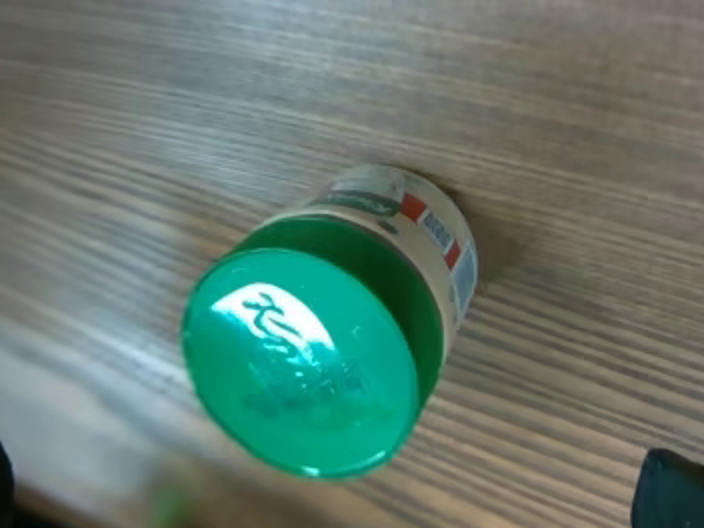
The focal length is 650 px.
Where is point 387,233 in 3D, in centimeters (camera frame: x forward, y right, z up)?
(16.4, 0.9, 0.8)

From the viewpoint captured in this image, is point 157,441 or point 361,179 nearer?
point 361,179

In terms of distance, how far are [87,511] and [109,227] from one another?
0.174m

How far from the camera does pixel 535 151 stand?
0.206 meters

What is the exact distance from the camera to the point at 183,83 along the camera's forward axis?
238mm

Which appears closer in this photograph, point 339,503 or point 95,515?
point 339,503

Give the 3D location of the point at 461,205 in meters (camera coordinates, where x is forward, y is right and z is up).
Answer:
(0.221, 0.036, 0.020)

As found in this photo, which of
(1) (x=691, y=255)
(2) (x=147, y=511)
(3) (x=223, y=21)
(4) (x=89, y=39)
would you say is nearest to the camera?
(1) (x=691, y=255)

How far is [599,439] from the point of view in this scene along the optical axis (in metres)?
0.235

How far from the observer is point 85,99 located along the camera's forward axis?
0.840 feet

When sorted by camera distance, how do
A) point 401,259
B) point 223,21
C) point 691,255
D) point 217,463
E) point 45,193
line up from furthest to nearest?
point 217,463 > point 45,193 > point 223,21 > point 691,255 > point 401,259

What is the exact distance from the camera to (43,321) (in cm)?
31.1

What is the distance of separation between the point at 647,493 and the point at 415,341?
65 mm

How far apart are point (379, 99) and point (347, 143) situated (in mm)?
19

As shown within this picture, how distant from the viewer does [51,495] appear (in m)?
0.358

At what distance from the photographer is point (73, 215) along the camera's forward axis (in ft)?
0.919

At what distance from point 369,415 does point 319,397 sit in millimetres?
13

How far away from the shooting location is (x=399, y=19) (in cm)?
20.5

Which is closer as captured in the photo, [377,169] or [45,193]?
[377,169]

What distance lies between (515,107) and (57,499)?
320 millimetres

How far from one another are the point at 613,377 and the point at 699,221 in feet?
0.196

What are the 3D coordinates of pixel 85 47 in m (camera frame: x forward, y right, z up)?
(0.247, -0.105, 0.085)

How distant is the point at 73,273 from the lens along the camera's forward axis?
29.3cm
